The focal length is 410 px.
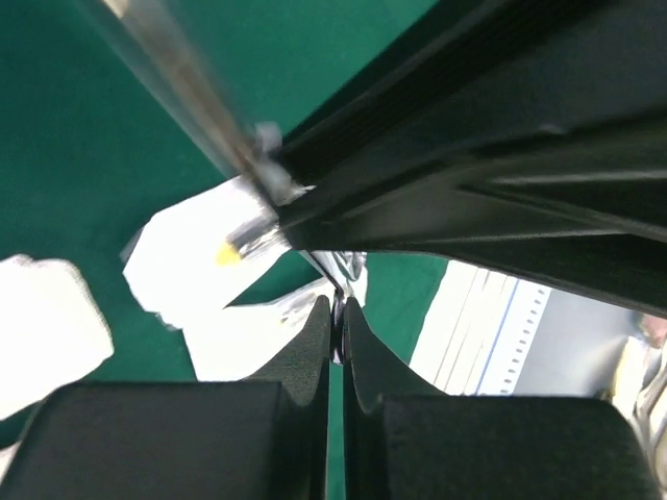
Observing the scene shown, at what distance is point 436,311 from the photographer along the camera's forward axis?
320 mm

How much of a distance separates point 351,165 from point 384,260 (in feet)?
0.690

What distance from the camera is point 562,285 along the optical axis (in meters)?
0.074

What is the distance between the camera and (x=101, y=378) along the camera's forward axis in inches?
7.06

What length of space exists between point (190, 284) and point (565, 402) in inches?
6.96

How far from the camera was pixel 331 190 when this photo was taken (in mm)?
62

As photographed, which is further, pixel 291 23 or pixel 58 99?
pixel 291 23

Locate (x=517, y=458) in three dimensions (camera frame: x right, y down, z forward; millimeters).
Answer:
(13, 15, 30)

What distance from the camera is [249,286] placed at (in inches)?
8.40

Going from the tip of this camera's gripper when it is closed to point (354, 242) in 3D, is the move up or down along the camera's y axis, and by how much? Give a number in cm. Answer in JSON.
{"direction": "up", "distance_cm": 2.2}

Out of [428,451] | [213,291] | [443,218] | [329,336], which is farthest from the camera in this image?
[213,291]

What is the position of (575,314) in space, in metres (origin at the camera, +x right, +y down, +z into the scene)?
(0.274, 0.071, 0.469)

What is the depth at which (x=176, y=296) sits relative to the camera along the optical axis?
183mm

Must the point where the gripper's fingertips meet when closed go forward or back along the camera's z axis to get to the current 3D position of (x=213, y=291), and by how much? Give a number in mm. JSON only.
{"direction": "forward", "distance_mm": 44}

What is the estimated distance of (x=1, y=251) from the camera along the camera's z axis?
0.150m

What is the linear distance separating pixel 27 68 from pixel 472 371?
1.203 feet

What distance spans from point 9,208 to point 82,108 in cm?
4.6

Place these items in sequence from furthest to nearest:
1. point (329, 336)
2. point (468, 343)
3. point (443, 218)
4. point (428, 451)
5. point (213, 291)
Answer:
point (468, 343) → point (213, 291) → point (329, 336) → point (443, 218) → point (428, 451)

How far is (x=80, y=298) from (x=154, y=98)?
0.087 metres

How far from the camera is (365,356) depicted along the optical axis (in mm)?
91

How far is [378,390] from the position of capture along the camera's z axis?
0.072 m

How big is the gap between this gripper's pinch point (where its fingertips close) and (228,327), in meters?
0.083

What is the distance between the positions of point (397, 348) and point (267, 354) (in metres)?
0.108

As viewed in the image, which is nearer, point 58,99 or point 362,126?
point 362,126

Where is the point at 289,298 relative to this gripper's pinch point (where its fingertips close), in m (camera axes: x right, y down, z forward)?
(-0.027, 0.004, 0.072)

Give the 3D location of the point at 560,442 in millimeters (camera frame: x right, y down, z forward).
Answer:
(17, 14, 31)

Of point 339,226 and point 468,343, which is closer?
point 339,226
